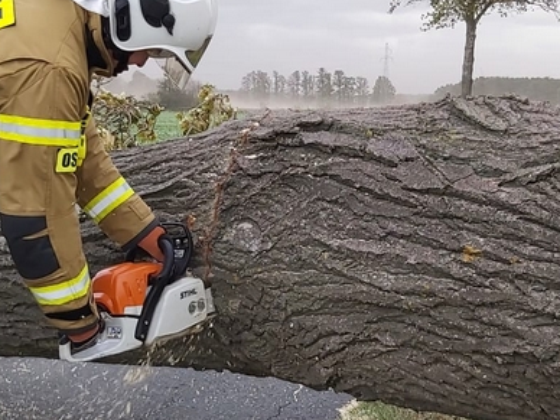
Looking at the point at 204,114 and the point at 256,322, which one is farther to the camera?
the point at 204,114

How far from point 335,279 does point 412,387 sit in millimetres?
364

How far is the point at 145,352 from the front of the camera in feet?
8.46

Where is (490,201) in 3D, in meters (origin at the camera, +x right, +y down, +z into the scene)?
(0.52, -0.02, 2.29)

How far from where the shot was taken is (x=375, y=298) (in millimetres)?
2403

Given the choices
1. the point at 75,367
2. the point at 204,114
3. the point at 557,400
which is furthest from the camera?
the point at 204,114

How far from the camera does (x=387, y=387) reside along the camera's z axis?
2486 mm

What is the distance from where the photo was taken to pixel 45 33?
2111mm

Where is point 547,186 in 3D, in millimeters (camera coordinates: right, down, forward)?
(642, -53, 2239)

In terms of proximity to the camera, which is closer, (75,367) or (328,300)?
(328,300)

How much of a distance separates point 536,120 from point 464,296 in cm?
57

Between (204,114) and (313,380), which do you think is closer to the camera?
(313,380)

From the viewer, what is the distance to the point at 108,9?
223cm

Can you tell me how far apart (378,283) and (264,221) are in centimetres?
38

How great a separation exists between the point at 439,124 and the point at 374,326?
60 cm

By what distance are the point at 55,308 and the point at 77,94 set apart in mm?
591

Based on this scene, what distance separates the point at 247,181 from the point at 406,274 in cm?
54

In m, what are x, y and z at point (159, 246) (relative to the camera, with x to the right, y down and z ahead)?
(-0.36, 0.11, 2.53)

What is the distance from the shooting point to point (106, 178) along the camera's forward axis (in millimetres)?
2564

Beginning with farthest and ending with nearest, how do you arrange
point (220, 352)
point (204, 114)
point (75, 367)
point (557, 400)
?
point (204, 114), point (75, 367), point (220, 352), point (557, 400)

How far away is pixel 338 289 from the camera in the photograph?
2445 millimetres

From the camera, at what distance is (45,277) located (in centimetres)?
222

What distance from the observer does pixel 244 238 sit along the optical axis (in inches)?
100
